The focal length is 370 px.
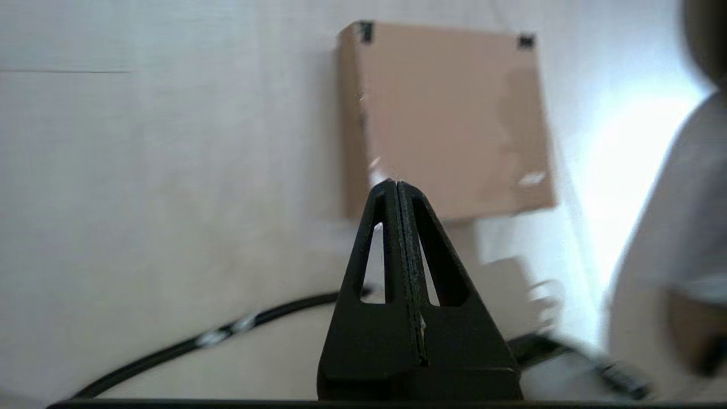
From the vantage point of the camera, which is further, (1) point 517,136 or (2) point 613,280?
(2) point 613,280

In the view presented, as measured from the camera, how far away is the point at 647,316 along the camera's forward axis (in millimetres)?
882

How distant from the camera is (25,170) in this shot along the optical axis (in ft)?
1.727

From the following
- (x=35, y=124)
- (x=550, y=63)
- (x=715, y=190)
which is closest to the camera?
(x=35, y=124)

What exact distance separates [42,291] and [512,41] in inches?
33.26

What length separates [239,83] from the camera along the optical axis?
58.7cm

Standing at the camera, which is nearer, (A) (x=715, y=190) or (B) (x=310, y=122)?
(B) (x=310, y=122)

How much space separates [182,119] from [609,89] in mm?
857

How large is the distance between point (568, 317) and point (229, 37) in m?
0.879

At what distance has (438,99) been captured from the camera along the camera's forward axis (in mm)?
577

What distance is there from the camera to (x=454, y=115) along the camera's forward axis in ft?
1.923

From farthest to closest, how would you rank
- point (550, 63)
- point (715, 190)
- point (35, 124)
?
point (715, 190)
point (550, 63)
point (35, 124)

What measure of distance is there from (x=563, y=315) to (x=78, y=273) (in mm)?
929

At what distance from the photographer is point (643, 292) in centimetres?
87.4

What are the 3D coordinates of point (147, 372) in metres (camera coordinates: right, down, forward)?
(-0.349, 0.267, 0.592)

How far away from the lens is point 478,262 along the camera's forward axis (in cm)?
73.3

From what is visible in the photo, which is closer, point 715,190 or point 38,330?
point 38,330

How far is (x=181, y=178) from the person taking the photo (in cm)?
58.0

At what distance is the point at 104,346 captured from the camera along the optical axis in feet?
1.891

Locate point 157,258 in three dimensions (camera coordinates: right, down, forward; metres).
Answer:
(-0.328, 0.080, 0.584)

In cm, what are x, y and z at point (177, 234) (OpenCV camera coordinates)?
(-29.7, 4.3, 58.7)

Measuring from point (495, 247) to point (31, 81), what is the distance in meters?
0.813

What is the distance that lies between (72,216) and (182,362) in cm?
28.3
